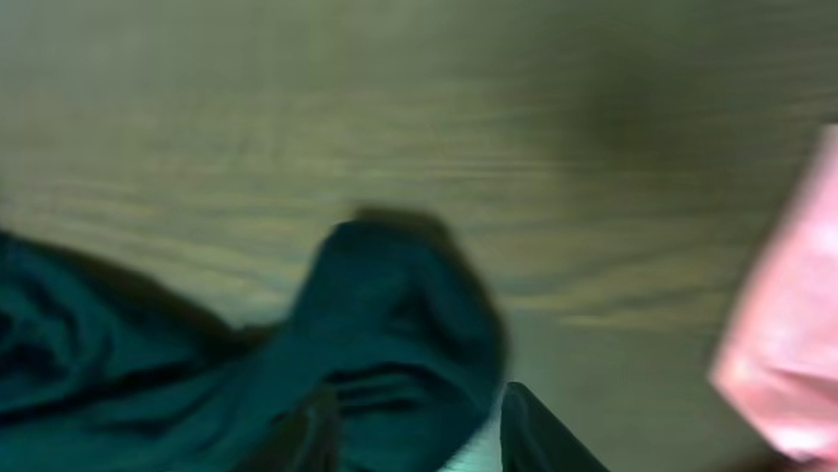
How far should the end effector advance along its axis to be level with the dark cloth @ (119, 400)?
A) 9 centimetres
B) 14 centimetres
B
how far do I still have to push forward to be even with the pink garment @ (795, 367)
A) 39 centimetres
B) 21 centimetres
C) 11 centimetres
D) 6 centimetres
C
how much left or right till im lined up with the pink garment
A) right 19 centimetres
B) left 19 centimetres
A
